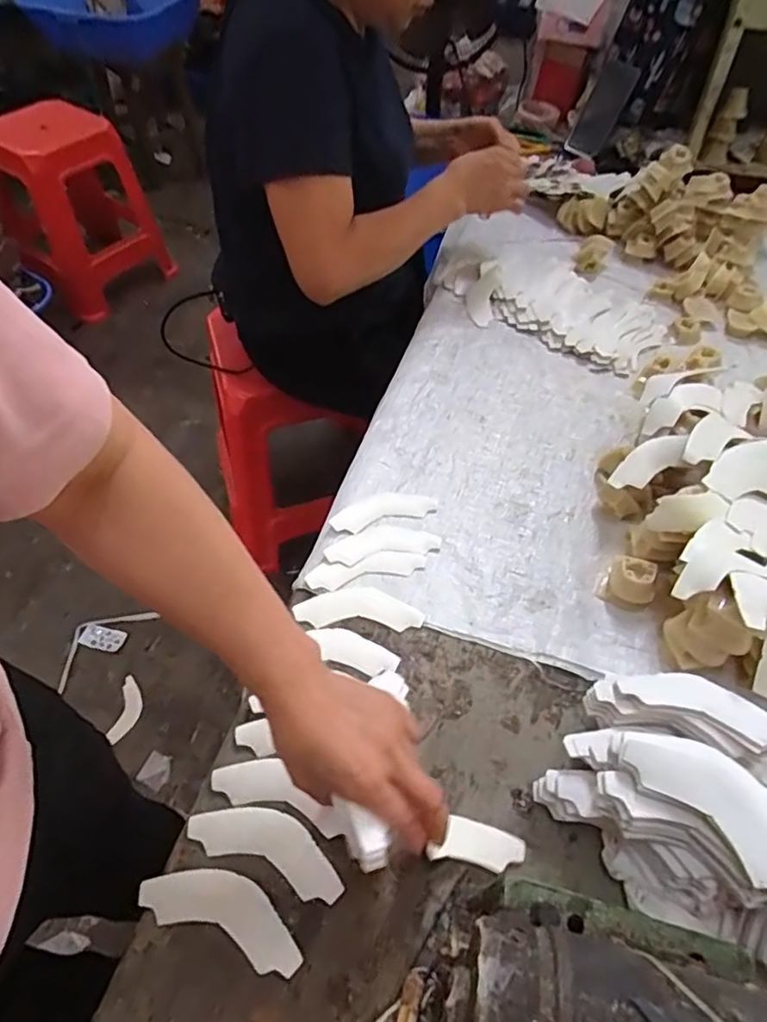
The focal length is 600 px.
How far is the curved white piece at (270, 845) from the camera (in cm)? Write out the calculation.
Edges: (190, 817), (344, 889)
Actual span ≈ 12.3 cm
Span in pixels = √((344 − 190)² + (889 − 817)²) = 170 px
Distance = focal length × actual span / span in pixels = 600 × 12.3 / 170 = 43.4 cm
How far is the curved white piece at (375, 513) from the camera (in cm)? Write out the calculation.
Edges: (328, 525), (435, 500)
Actual span ≈ 11.5 cm
Span in pixels = √((435 − 328)² + (525 − 500)²) = 110 px
Distance = focal length × actual span / span in pixels = 600 × 11.5 / 110 = 62.7 cm
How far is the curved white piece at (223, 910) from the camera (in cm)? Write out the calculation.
Edges: (142, 884), (302, 961)
Actual span ≈ 12.1 cm
Span in pixels = √((302 − 142)² + (961 − 884)²) = 178 px
Distance = focal length × actual span / span in pixels = 600 × 12.1 / 178 = 40.8 cm
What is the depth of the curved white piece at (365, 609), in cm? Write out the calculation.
Edges: (292, 609), (423, 615)
Actual span ≈ 12.2 cm
Span in pixels = √((423 − 292)² + (615 − 609)²) = 131 px
Distance = focal length × actual span / span in pixels = 600 × 12.2 / 131 = 55.9 cm
